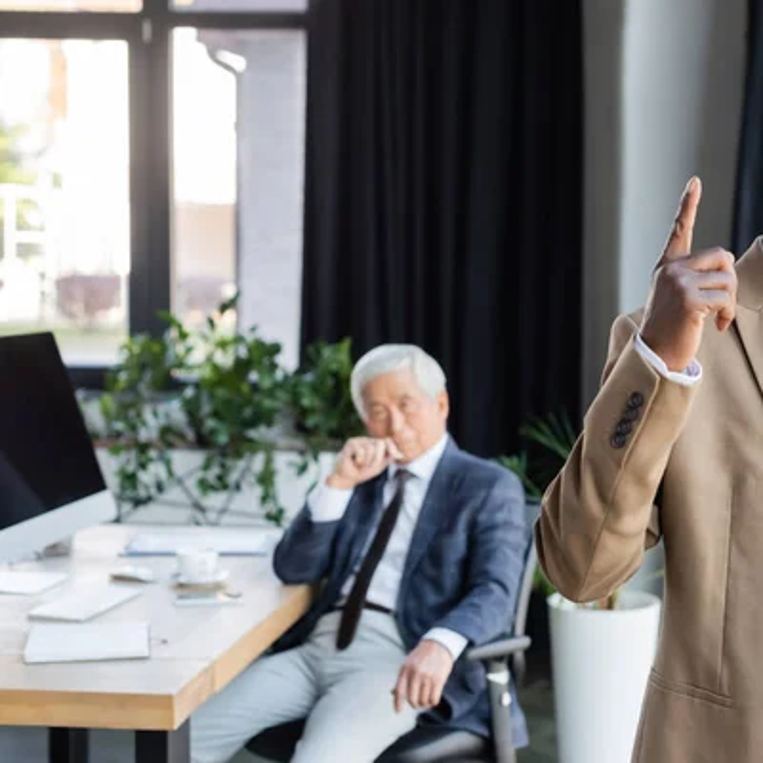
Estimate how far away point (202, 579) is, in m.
2.701
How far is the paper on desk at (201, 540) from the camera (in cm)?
308.5
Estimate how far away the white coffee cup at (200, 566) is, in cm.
269.1
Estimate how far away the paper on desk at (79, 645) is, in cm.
215.2
